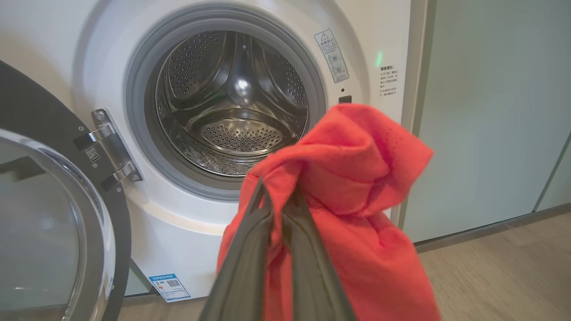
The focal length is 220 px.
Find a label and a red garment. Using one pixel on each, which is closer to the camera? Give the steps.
Label: pixel (324, 37), depth ≈ 32.7 cm
Red garment: pixel (355, 163), depth ≈ 8.5 cm
Depths: 8.5 < 32.7
Answer: red garment
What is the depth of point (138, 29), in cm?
29.9
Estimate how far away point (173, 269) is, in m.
0.51
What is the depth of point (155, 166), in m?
0.40
